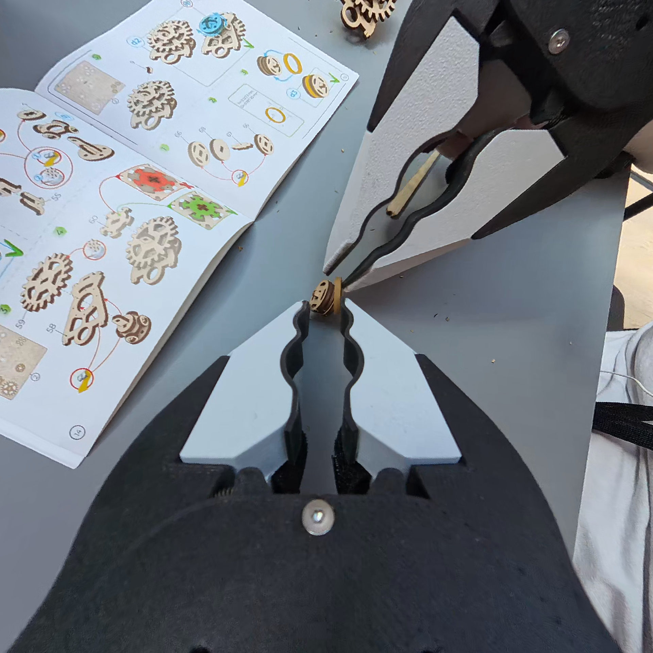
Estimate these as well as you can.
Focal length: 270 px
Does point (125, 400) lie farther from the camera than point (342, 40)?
no

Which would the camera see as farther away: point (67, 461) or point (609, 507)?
point (609, 507)

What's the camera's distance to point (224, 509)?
5.1 cm

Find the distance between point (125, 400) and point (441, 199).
17.6 cm

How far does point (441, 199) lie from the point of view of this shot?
12.2 cm

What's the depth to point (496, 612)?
4.0 cm

